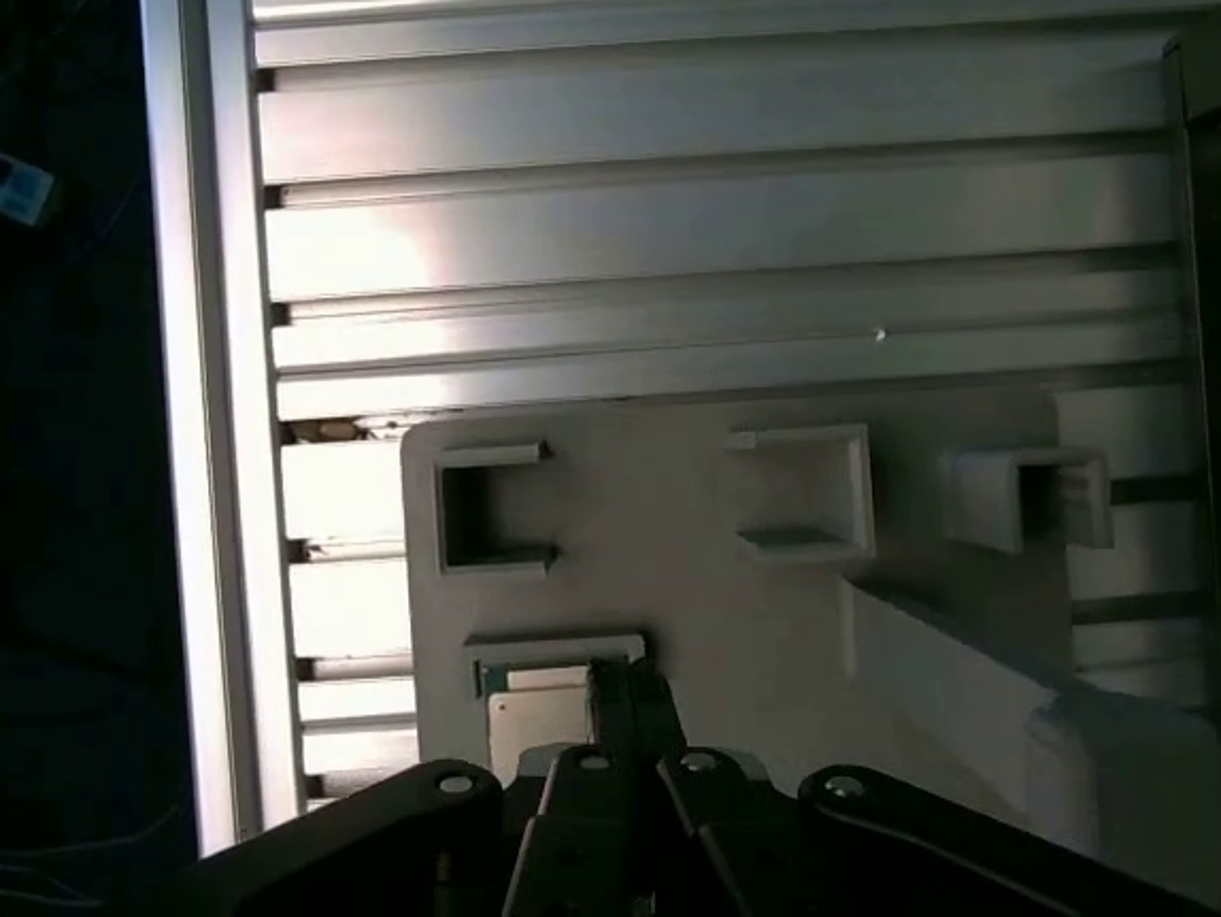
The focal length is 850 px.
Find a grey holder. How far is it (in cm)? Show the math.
Location: (1009, 496)
Edges: (947, 505), (1109, 495)
Apparent size = √((1109 - 947)² + (505 - 495)²) = 162 px
True size ≈ 4.6 cm
Depth = focal length × true size / apparent size = 850 × 4.6 / 162 = 24.1 cm
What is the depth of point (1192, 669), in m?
0.281
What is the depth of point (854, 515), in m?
0.240
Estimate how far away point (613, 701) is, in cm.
15.3
